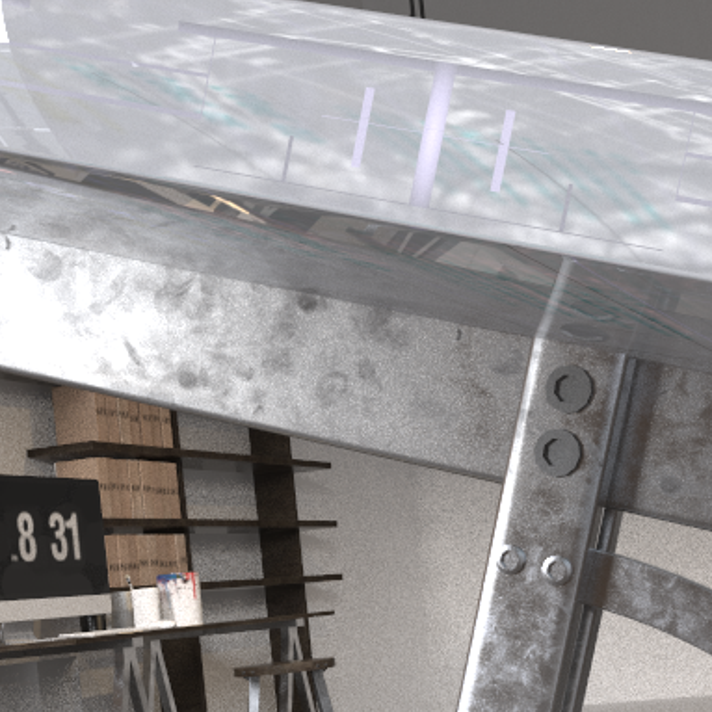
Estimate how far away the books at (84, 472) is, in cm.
590.0
